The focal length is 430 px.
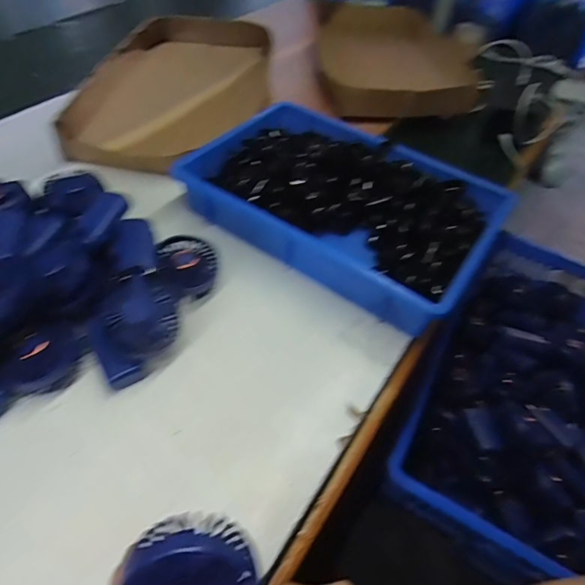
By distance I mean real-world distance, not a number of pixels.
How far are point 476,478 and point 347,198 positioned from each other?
0.516 metres

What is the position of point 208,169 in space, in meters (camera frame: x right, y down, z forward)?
(-0.126, -0.184, 0.643)

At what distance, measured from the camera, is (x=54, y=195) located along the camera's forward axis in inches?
23.02

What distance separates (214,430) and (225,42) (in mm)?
951

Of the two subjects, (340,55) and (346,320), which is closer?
(346,320)

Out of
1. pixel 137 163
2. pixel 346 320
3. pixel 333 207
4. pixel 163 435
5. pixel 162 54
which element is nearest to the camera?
pixel 163 435

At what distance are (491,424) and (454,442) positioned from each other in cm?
7.0

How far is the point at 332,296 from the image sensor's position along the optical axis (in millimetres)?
584

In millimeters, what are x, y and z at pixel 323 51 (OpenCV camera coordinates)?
(105, -816, 1452)

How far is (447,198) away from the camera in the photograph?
63.1 cm

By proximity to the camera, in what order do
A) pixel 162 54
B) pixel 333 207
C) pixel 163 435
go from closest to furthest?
pixel 163 435, pixel 333 207, pixel 162 54

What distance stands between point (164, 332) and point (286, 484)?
0.678 ft

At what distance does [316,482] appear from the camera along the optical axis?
42.9 centimetres

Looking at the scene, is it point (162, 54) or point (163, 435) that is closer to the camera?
point (163, 435)

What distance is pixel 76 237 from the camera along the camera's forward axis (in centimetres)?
50.8

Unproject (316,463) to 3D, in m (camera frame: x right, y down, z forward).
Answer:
(0.025, 0.175, 0.441)

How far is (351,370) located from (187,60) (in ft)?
2.970

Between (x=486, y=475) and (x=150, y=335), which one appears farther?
(x=486, y=475)

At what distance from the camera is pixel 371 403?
489 millimetres

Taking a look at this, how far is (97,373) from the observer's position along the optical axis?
48.0 cm

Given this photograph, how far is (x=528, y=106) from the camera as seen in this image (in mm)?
812

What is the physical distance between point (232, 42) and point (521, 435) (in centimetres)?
103.9

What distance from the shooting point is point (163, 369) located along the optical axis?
0.505 meters
